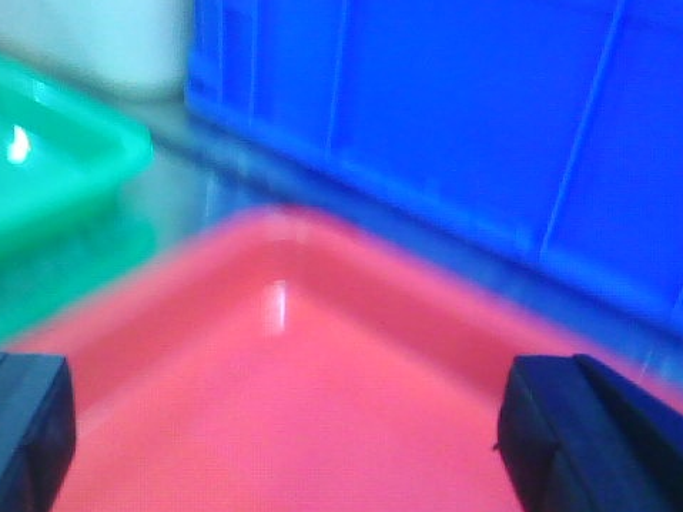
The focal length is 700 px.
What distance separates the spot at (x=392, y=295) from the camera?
Close to 12.3 in.
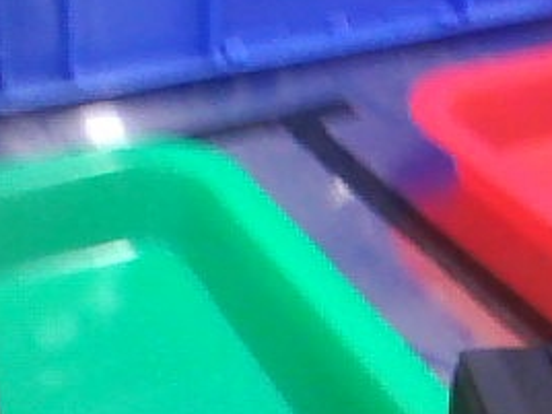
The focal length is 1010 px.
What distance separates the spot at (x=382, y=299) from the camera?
Close to 13.4 in.
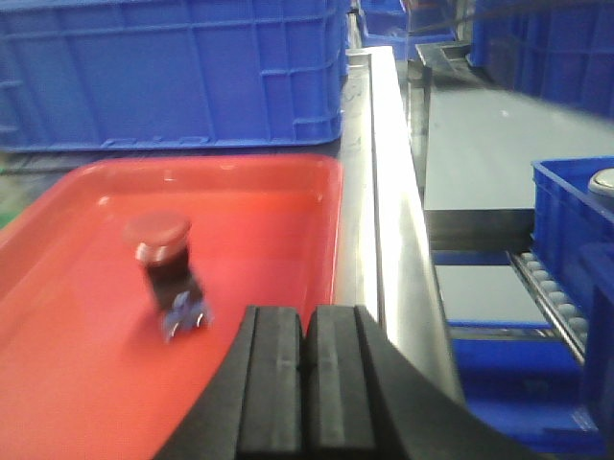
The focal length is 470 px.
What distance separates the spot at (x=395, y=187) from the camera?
Close to 15.4 in.
